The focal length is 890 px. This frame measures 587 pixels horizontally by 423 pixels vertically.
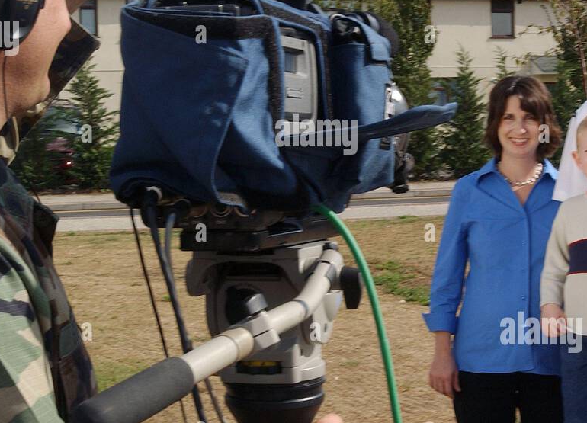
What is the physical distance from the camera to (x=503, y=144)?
306 centimetres

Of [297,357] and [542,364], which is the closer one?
[297,357]

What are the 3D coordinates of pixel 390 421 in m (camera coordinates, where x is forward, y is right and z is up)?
(4.77, 0.52, -1.11)

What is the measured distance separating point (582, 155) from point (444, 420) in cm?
244

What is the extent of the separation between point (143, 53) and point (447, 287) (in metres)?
1.71

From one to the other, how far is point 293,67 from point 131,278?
23.2 feet

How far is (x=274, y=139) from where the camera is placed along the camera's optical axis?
65.9 inches

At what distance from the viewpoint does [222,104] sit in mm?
1588

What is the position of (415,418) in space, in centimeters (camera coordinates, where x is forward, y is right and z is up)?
(485, 66, -111)

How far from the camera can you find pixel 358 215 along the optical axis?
1286cm

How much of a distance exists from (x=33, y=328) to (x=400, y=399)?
13.5 feet

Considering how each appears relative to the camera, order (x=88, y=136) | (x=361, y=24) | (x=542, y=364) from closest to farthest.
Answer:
(x=361, y=24)
(x=542, y=364)
(x=88, y=136)

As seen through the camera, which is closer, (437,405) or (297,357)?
(297,357)

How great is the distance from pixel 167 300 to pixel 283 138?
582 centimetres

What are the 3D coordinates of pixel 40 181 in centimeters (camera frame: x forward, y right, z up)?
(1668, -468, 56)

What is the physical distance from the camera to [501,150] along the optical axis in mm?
3112

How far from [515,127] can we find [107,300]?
17.2 feet

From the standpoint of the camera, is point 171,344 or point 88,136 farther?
point 88,136

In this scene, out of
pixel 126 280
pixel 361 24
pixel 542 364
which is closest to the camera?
pixel 361 24

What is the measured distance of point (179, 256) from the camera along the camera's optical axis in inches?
371

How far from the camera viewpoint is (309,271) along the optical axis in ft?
6.13

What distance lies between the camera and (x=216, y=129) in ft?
5.19

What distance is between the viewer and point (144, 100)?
5.43 ft
